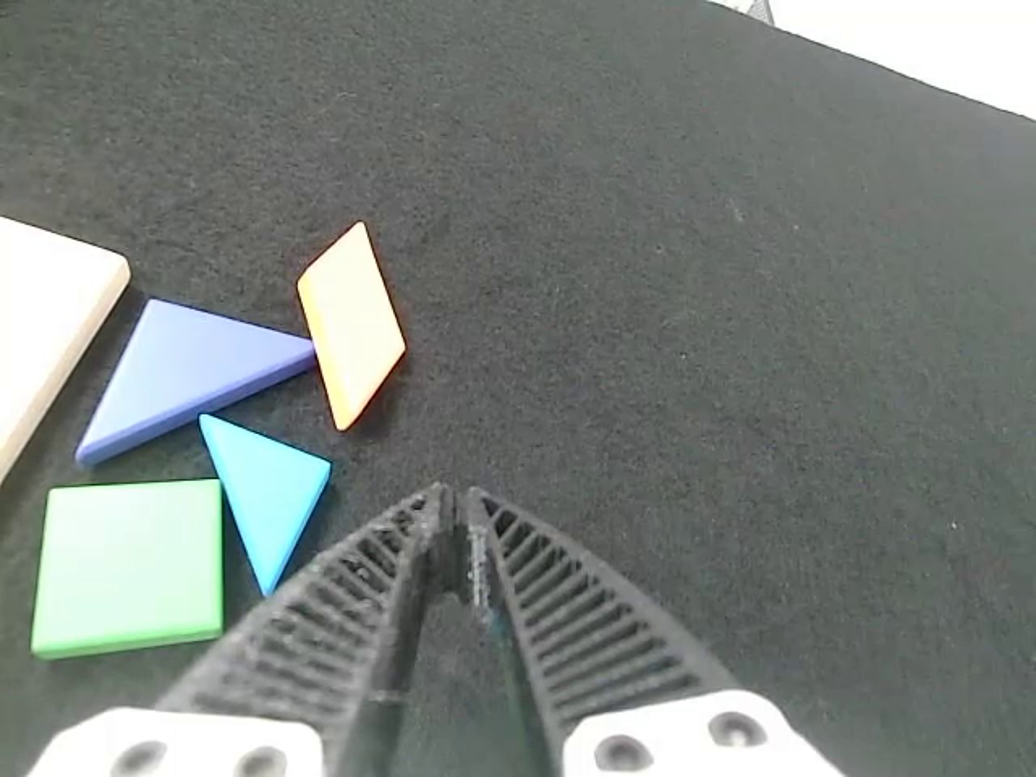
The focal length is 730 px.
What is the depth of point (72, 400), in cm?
18.2
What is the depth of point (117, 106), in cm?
22.7
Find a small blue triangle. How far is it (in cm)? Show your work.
Position in the image: (264, 492)
Opposite edges: (230, 506), (330, 470)
Span in pixels = √((330 - 230)² + (506 - 470)²) = 106 px
Physical span ≈ 2.4 cm
Distance = focal length × physical span / span in pixels = 730 × 2.4 / 106 = 16.5 cm
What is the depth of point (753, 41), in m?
0.355
